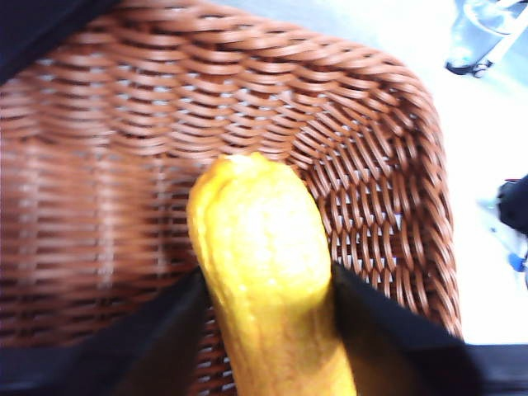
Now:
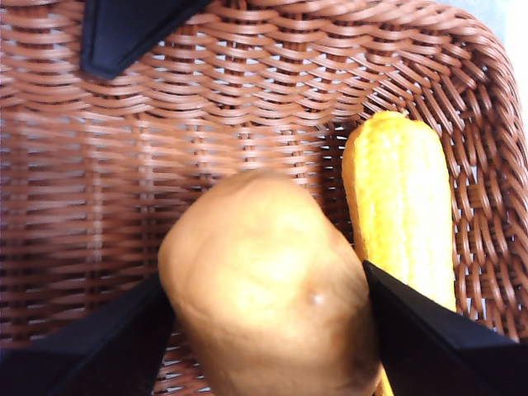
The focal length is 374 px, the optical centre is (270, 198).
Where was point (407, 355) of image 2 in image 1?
on the gripper
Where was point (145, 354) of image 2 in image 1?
on the gripper
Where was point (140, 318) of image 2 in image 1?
on the gripper
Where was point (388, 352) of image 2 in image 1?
on the gripper
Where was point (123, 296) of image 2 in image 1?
on the gripper
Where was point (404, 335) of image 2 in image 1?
on the gripper
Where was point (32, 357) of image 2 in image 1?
on the gripper
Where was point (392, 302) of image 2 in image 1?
on the gripper
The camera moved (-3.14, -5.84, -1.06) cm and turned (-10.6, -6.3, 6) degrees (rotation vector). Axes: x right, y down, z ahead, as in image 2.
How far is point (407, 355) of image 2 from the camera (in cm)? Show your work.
Same point in image 1: it moves with the camera, so can't triangulate
Depth ≈ 9.7 cm
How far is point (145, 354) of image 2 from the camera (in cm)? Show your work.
Same point in image 1: it moves with the camera, so can't triangulate
Depth ≈ 10.2 cm
